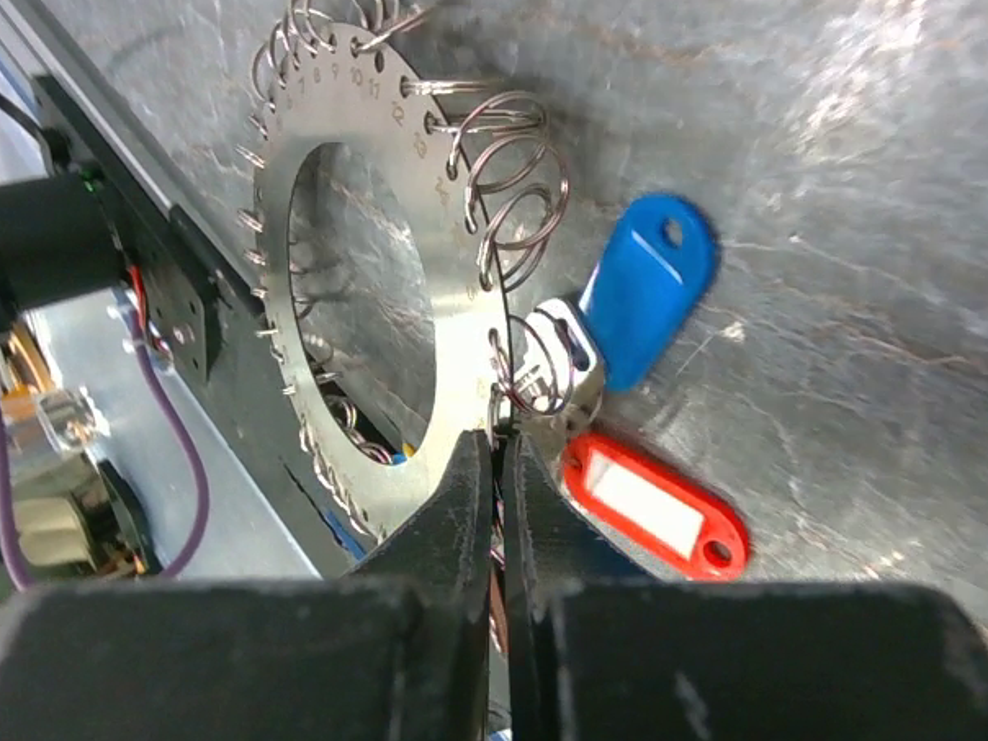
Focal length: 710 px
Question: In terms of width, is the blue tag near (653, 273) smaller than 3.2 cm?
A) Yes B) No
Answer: A) Yes

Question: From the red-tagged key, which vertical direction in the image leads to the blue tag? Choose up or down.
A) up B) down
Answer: A) up

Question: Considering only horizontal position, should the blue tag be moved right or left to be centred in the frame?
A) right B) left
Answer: B) left

